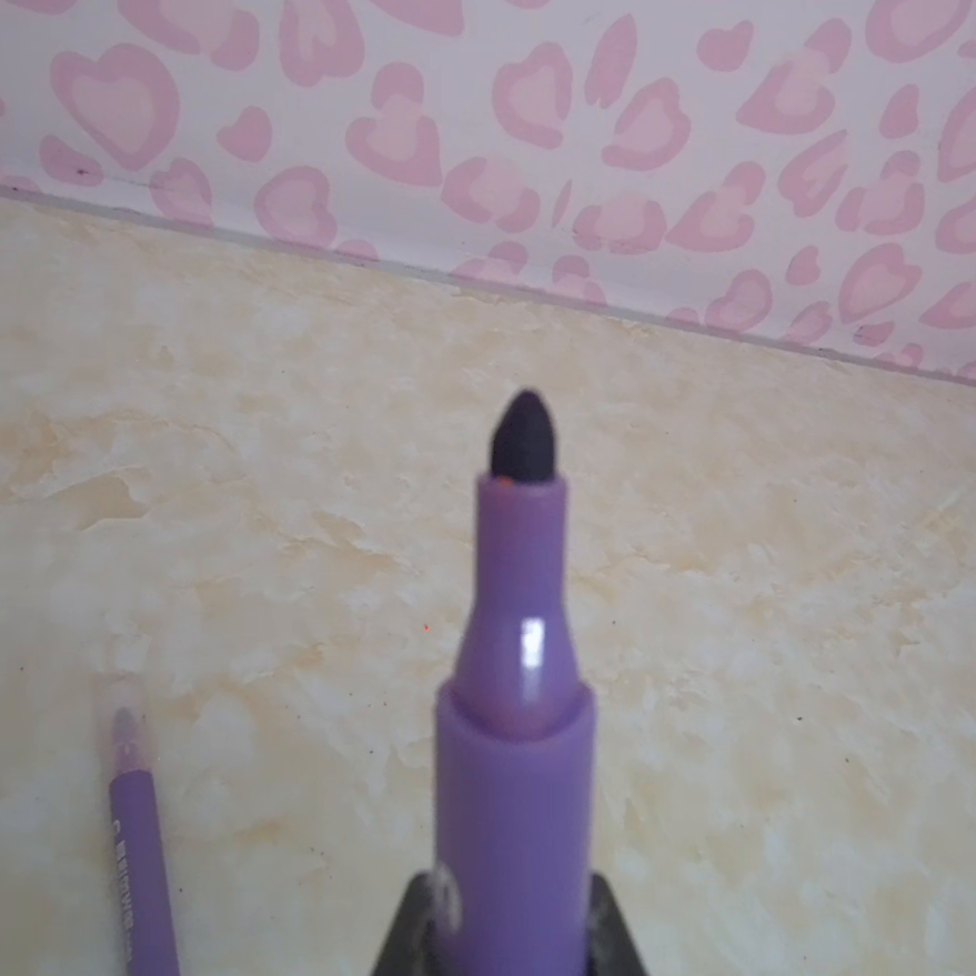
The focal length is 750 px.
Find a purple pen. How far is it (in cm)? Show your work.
Pixel: (512, 702)
Opposite edges: (435, 769), (591, 773)
Span in pixels = √((591 − 435)² + (773 − 769)²) = 156 px
Actual span ≈ 1.4 cm
Distance from the camera = focal length × actual span / span in pixels = 750 × 1.4 / 156 = 6.7 cm
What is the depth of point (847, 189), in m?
0.596
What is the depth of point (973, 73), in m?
0.542
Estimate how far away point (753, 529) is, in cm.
49.0
